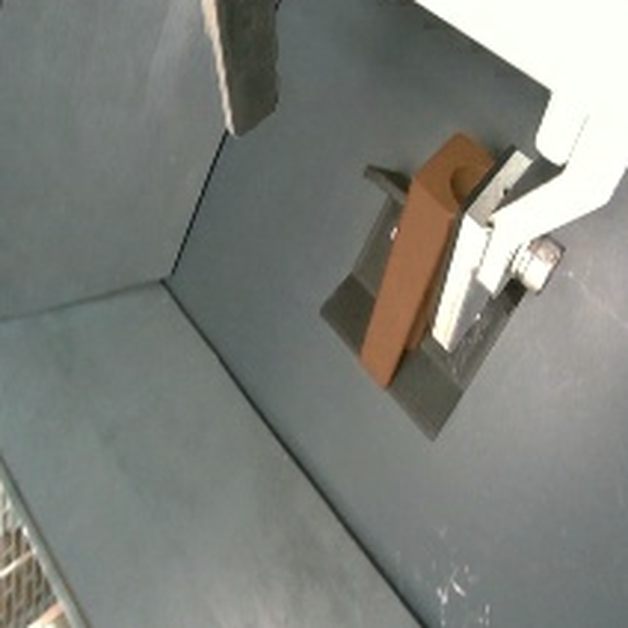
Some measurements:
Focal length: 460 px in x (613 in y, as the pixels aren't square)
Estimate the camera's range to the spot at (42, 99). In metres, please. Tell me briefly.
The depth of the spot at (42, 99) is 0.418 m.
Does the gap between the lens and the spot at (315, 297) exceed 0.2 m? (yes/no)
Yes
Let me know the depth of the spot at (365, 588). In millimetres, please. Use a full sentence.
Measured from the camera, the spot at (365, 588) is 411 mm away.
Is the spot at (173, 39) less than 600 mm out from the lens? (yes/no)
Yes
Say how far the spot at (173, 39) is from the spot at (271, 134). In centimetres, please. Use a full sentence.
The Euclidean distance from the spot at (173, 39) to the spot at (271, 134) measures 10.7 cm.
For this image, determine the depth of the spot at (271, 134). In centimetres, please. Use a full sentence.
In camera coordinates, the spot at (271, 134) has a depth of 43.4 cm.
